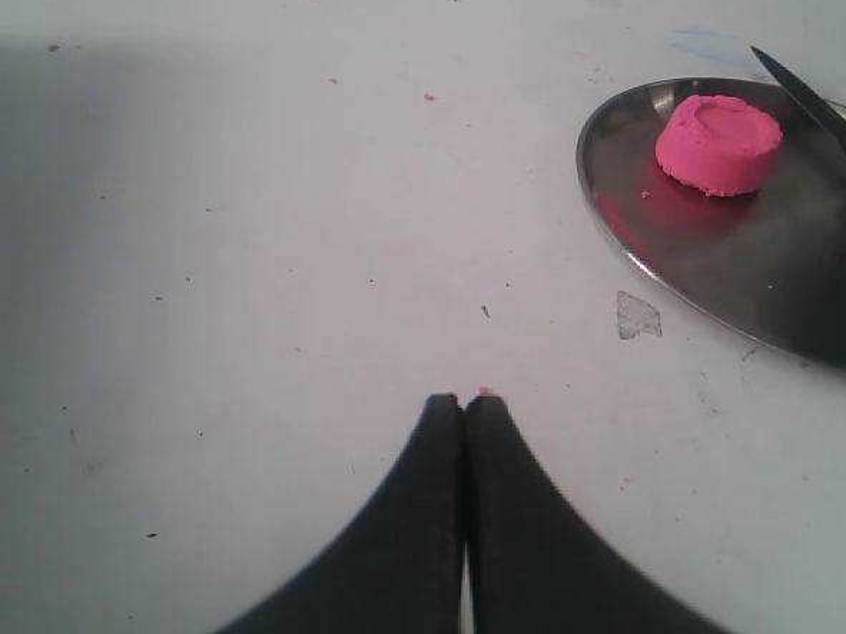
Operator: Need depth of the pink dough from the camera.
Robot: 39.6 centimetres.
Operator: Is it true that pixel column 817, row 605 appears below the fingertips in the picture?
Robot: Yes.
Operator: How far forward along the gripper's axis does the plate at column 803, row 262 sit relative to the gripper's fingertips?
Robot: 25.3 centimetres.
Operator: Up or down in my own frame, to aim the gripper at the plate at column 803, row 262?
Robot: Down.
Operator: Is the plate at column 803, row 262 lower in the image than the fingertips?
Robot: No.
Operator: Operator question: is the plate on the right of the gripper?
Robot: Yes.
